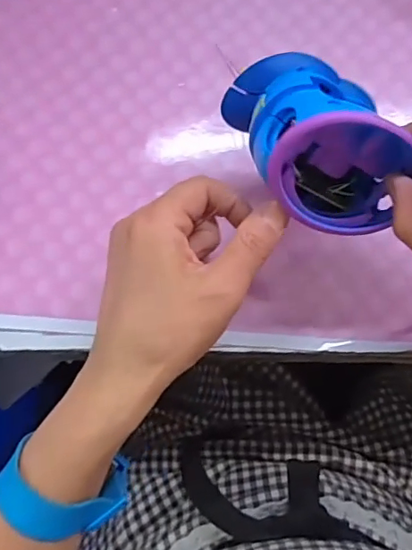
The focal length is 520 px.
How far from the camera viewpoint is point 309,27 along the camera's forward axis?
36.1 cm

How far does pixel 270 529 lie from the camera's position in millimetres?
372

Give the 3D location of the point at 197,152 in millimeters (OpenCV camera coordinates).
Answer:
(-4, -86, 352)

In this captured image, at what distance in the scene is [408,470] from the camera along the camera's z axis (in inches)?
18.27

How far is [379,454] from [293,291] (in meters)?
0.203

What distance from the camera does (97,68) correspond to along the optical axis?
1.230ft

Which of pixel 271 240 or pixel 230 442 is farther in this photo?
pixel 230 442

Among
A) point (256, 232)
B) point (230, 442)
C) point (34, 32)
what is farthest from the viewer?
point (230, 442)

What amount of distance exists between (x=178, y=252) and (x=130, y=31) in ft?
0.699

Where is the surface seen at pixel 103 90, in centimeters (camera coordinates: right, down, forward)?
(-7.2, -13.3, 37.0)

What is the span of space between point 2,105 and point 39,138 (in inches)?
1.51

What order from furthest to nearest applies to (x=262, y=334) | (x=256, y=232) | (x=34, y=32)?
(x=34, y=32) → (x=262, y=334) → (x=256, y=232)

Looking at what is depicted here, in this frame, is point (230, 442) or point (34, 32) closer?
point (34, 32)

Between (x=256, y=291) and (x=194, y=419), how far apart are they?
0.191 metres

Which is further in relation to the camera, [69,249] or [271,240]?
[69,249]

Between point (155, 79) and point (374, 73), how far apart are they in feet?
0.522

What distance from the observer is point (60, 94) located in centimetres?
37.2

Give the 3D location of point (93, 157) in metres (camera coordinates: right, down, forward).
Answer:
(-0.076, -0.082, 0.362)

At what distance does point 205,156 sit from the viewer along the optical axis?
351 millimetres

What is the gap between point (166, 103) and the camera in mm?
362

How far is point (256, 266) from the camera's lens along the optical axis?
0.252 metres

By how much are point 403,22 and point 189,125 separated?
17.7cm

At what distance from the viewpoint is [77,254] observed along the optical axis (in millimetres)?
349
